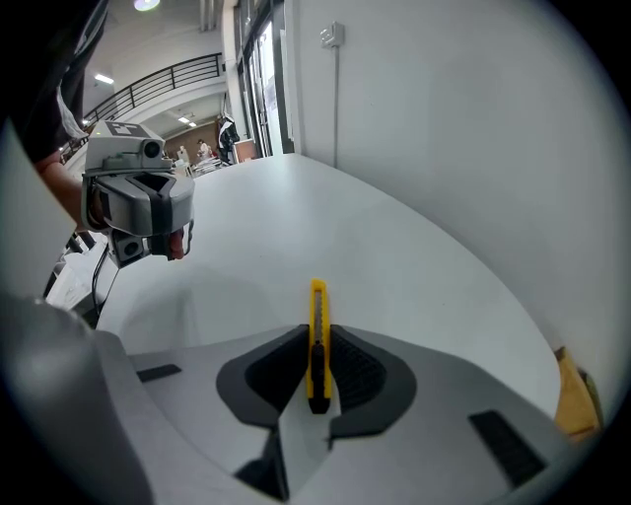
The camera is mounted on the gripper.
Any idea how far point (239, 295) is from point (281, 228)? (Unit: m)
0.123

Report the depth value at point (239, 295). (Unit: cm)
14.9

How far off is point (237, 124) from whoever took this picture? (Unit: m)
2.986

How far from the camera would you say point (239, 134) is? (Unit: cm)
314.5

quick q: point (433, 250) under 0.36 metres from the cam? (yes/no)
yes

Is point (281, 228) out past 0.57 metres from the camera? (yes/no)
no

